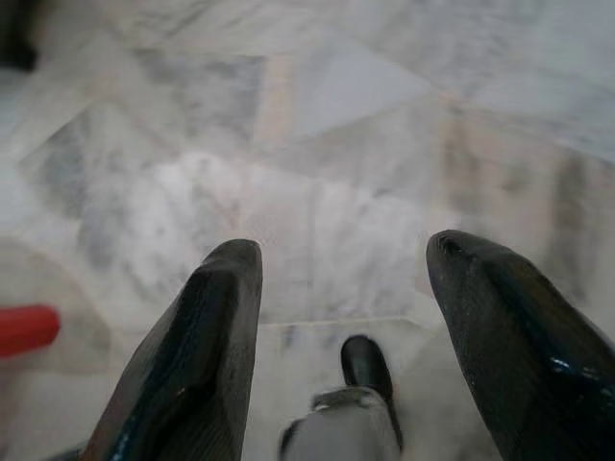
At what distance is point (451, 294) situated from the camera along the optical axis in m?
0.087

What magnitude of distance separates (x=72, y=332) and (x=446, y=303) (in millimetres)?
904

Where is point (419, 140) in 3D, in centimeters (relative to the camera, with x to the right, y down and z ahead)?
(19.8, -14.3, 68.0)

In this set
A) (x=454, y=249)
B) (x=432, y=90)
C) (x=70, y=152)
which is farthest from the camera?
(x=70, y=152)

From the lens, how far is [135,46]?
0.822 m

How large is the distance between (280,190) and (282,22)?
365 millimetres

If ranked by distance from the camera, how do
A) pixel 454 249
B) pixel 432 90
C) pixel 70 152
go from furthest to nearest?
pixel 70 152, pixel 432 90, pixel 454 249

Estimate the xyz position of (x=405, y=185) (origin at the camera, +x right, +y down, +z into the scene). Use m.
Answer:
(0.172, -0.064, 0.678)

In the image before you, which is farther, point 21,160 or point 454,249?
point 21,160

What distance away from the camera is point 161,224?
2.477 ft

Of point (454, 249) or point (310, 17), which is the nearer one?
point (454, 249)

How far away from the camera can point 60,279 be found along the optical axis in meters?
0.800

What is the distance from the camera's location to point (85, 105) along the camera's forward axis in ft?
2.701

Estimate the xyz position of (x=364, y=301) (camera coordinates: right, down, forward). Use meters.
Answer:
(0.102, 0.137, 0.677)

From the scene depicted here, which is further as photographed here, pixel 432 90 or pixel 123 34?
pixel 123 34

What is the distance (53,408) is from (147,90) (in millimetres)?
703

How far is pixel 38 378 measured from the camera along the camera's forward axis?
0.823 m

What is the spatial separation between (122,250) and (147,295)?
0.344 feet

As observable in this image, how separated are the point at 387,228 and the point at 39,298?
727 mm

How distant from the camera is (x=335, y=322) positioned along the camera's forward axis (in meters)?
0.683

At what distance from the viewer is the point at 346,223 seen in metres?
0.688

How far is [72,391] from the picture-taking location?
814 mm
